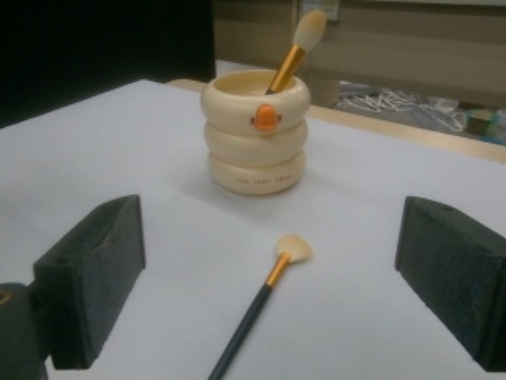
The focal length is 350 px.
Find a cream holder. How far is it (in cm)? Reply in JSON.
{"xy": [256, 130], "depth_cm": 29.3}
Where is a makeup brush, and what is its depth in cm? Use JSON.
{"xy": [293, 249], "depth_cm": 26.7}
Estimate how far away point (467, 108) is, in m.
2.108
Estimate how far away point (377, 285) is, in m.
0.243
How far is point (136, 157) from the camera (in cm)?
41.3
